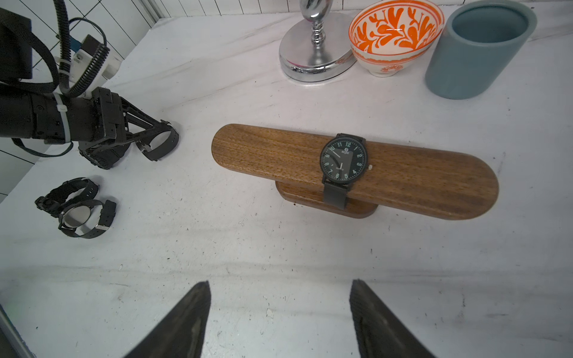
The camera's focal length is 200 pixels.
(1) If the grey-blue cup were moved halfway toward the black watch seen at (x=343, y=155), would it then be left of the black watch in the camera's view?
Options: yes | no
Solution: no
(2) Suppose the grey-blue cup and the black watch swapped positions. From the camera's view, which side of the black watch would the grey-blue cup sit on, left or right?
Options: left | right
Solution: left
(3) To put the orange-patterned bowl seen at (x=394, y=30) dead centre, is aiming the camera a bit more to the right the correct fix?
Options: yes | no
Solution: yes
